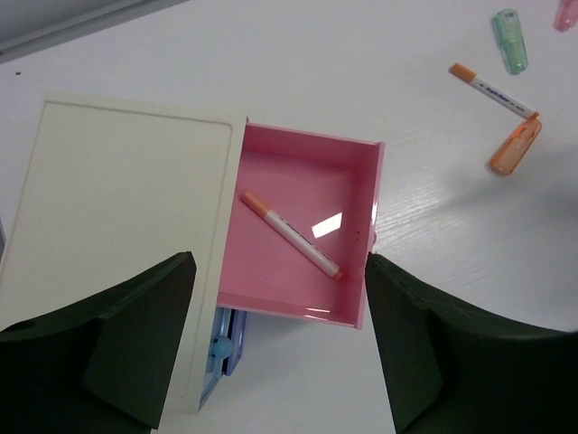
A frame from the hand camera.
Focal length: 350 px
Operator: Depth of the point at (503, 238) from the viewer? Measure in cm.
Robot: 42.3
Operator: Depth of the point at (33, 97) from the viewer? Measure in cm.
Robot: 46.1
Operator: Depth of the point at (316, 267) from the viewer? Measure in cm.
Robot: 33.7
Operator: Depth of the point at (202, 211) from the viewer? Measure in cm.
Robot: 27.4
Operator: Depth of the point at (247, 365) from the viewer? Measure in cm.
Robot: 40.6
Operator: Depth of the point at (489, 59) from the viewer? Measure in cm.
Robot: 46.0
